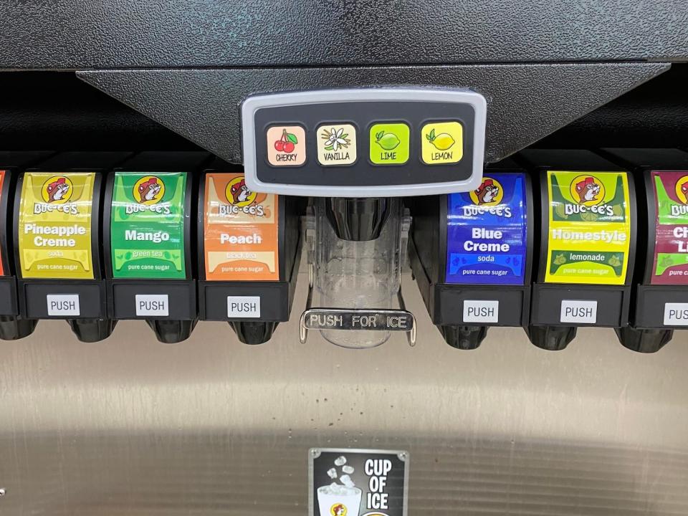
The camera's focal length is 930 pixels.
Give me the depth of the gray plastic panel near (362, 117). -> 27.5 inches.
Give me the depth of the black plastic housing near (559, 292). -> 31.1 inches.
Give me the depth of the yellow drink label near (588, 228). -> 30.5 inches.
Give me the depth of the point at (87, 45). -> 28.3 inches.
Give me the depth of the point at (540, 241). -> 30.8 inches.
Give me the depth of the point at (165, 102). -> 28.5 inches.
